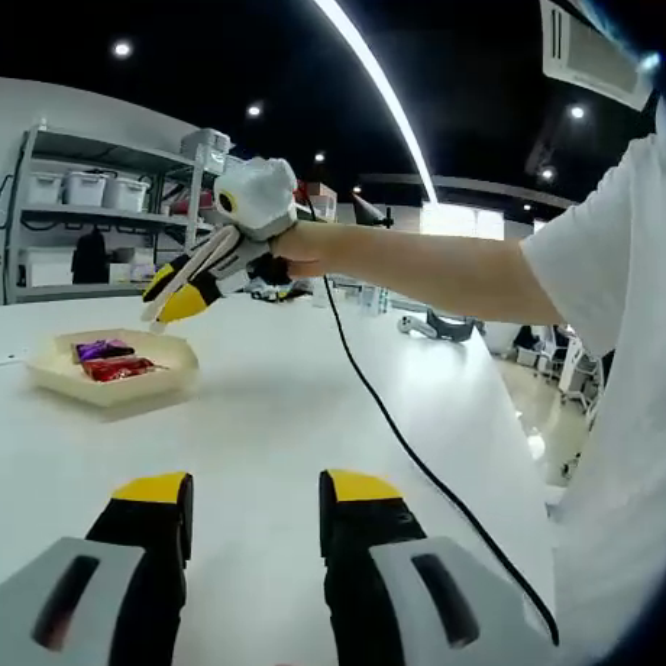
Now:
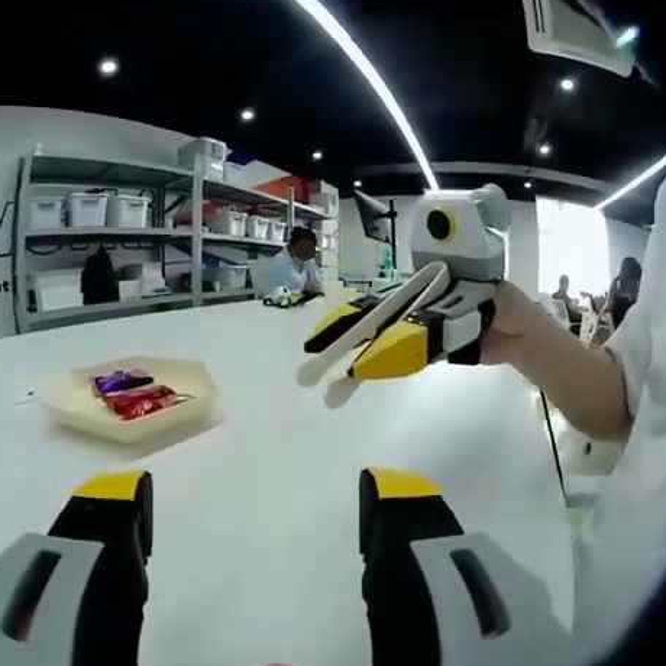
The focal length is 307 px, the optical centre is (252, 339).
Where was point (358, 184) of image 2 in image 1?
[357, 190]
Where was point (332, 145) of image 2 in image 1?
[335, 149]
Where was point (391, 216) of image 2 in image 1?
[387, 224]
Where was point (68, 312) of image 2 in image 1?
[57, 289]
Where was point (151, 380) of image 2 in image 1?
[132, 351]
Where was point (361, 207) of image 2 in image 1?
[358, 213]
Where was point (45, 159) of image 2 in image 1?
[49, 136]
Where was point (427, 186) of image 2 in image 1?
[426, 198]
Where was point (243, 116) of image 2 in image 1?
[250, 112]
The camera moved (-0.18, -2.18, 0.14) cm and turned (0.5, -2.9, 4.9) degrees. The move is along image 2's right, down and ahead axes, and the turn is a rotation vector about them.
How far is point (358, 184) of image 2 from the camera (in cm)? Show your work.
Match in image 1: (357, 190)
Lens distortion: too large to triangulate
Depth by eye ≈ 492.5 cm
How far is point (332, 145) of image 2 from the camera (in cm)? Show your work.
Match in image 1: (335, 149)
Lens distortion: too large to triangulate
Depth by eye ≈ 386.7 cm
